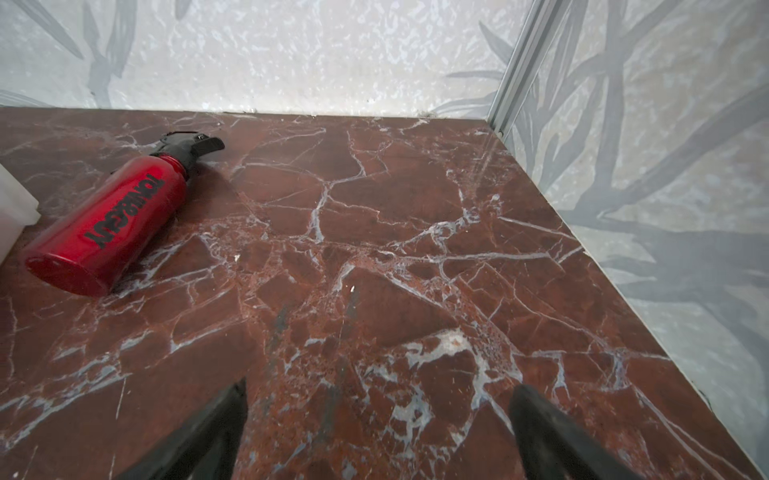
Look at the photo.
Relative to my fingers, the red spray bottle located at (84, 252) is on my left.
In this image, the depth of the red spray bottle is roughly 0.17m.
